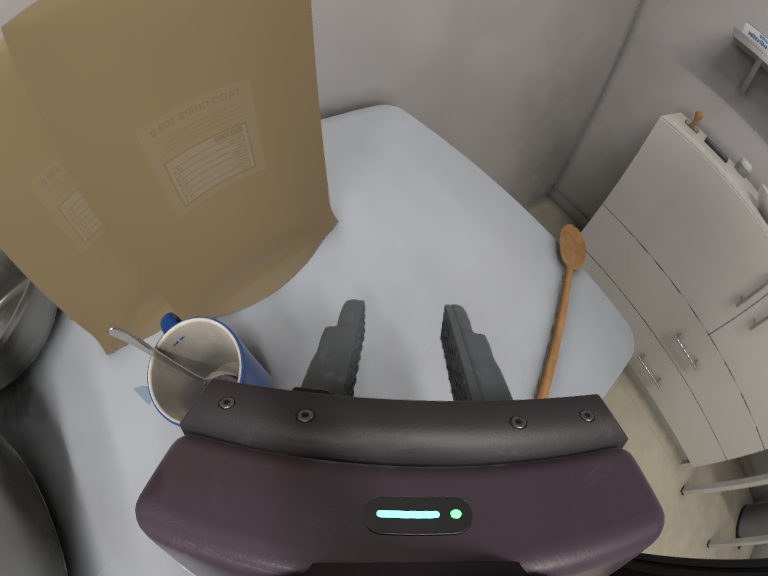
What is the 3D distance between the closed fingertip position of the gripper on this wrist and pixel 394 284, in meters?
0.176

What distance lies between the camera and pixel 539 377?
0.960 feet

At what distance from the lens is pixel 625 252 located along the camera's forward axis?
862mm

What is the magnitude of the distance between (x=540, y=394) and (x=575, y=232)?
25.6 cm

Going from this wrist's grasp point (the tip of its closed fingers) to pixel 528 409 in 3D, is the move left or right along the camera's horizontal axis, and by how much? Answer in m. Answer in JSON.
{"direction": "right", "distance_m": 0.026}

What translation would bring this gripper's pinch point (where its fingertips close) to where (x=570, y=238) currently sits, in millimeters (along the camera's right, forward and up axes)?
(255, 228, 87)

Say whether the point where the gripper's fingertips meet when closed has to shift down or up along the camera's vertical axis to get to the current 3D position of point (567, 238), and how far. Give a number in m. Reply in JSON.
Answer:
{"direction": "up", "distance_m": 0.086}

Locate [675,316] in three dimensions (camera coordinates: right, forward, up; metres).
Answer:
(0.998, 0.748, -0.098)

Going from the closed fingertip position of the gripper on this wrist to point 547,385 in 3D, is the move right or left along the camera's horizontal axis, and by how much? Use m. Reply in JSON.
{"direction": "right", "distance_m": 0.154}

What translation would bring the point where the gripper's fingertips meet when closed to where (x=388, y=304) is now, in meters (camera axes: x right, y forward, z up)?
(-0.006, 0.162, -0.001)

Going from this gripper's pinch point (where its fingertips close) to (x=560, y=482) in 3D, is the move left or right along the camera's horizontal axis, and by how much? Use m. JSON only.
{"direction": "right", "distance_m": 0.025}

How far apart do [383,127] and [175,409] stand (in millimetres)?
508

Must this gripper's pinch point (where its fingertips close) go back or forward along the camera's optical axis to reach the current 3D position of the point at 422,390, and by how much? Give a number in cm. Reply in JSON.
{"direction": "forward", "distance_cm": 11.8}

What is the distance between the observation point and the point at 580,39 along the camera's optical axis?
0.655m

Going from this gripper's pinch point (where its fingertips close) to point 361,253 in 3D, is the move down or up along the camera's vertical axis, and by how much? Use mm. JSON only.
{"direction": "up", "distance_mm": 55}

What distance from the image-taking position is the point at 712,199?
50.5 cm

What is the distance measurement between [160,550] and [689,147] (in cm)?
127.2

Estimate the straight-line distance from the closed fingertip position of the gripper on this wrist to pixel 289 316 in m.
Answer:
0.181

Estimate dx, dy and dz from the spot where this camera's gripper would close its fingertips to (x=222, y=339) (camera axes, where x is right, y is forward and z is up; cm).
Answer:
(-13.8, 6.3, -2.5)

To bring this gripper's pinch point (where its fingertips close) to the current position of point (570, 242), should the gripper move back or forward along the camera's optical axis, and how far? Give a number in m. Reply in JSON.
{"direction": "forward", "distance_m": 0.225}
